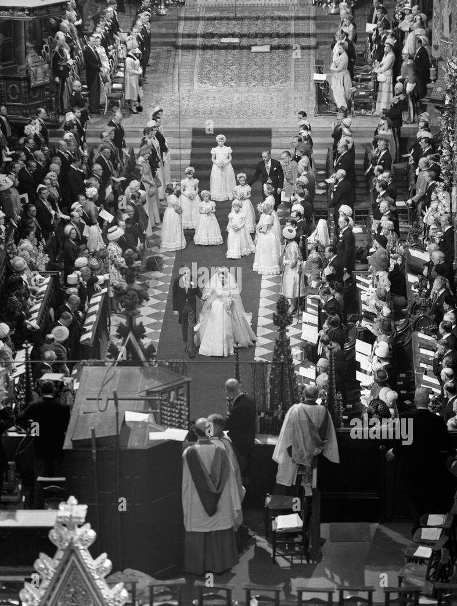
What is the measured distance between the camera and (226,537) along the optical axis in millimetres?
23326

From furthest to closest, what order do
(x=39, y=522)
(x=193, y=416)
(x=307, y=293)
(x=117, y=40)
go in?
(x=117, y=40) > (x=307, y=293) > (x=193, y=416) > (x=39, y=522)

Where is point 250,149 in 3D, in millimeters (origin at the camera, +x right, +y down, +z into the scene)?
(336, -2337, 35694)

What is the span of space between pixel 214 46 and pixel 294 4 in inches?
64.0

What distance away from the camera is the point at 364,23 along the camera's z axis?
3981cm

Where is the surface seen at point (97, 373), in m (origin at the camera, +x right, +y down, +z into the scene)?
(-1.38, 0.74, 24.71)

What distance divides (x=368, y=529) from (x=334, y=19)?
53.3ft

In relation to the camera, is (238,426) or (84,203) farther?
(84,203)

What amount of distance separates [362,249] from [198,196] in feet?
9.98

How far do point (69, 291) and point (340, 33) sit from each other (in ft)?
33.7

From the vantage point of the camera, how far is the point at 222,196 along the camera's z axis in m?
34.5

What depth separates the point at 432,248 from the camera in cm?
3013

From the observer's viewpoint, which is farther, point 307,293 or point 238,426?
point 307,293

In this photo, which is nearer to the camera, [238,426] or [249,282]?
[238,426]

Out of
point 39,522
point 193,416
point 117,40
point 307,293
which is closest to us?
point 39,522

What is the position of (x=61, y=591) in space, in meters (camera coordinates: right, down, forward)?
(-1.37, 2.36, 19.21)

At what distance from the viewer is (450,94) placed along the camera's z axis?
111 ft

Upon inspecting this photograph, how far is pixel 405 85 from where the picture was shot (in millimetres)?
36870

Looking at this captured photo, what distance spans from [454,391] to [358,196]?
9.23m

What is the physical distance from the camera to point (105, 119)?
36.8 metres

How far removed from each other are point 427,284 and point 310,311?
6.37 feet

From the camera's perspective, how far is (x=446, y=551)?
74.8ft

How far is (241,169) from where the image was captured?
1384 inches
